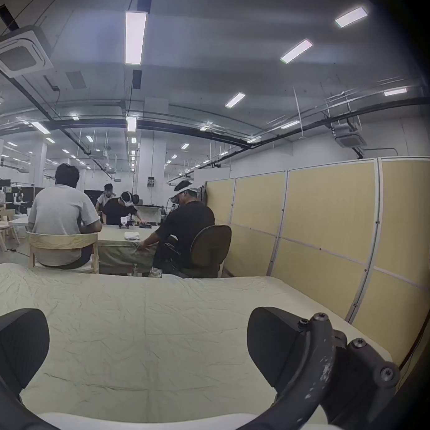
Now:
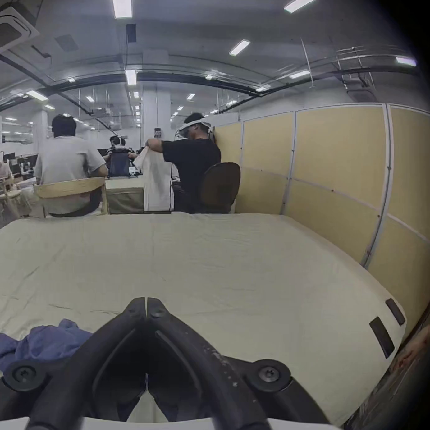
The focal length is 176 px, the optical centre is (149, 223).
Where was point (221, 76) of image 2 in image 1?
[215, 128]
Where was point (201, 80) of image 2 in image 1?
[196, 131]
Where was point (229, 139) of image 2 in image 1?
[220, 195]
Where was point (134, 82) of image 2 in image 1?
[133, 129]
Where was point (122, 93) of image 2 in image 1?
[121, 137]
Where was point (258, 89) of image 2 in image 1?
[249, 141]
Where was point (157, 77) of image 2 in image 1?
[155, 126]
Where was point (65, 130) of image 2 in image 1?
[64, 179]
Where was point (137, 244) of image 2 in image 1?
[129, 314]
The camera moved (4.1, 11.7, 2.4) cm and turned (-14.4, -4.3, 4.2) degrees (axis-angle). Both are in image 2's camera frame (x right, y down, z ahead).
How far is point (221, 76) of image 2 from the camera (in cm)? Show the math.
Match in image 1: (215, 128)
Lens distortion: too large to triangulate
Depth by eye ~ 477.8 cm
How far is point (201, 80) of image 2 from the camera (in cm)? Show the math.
Match in image 1: (196, 131)
Lens distortion: too large to triangulate
Depth by eye ~ 464.5 cm
